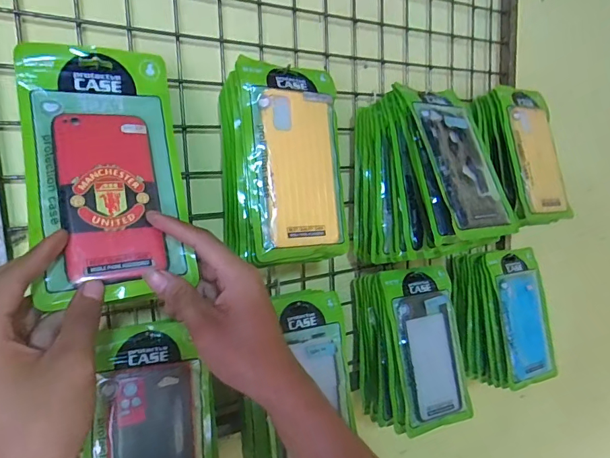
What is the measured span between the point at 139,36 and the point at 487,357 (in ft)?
2.24

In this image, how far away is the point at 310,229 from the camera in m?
0.43

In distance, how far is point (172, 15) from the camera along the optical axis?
18.73 inches

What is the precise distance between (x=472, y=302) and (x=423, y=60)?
1.352 feet

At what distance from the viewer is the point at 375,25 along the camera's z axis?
0.63 m

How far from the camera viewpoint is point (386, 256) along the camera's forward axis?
1.821ft

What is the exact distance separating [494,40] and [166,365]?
0.79 m

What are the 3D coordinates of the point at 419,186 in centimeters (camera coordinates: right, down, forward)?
(13.8, -5.1, 50.6)

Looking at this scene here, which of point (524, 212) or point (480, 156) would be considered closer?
point (480, 156)

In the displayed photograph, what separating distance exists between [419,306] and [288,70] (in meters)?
0.35

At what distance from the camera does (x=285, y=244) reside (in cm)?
42.0

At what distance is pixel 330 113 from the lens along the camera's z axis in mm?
465

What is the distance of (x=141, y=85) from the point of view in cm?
37.1

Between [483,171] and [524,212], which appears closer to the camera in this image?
[483,171]

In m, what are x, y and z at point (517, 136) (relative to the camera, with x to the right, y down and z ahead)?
(0.323, -0.141, 0.639)

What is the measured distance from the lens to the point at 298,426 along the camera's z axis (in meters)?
0.31

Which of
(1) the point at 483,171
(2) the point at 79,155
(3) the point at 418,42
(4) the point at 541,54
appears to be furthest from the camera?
(4) the point at 541,54

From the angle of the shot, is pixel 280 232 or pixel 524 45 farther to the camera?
pixel 524 45

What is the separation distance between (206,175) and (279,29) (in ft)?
0.70

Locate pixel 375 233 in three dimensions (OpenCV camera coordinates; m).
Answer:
(0.095, 0.006, 0.570)

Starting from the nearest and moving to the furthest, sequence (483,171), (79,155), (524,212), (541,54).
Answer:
(79,155) < (483,171) < (524,212) < (541,54)

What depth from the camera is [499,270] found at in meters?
0.68

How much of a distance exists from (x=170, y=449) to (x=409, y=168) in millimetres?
399
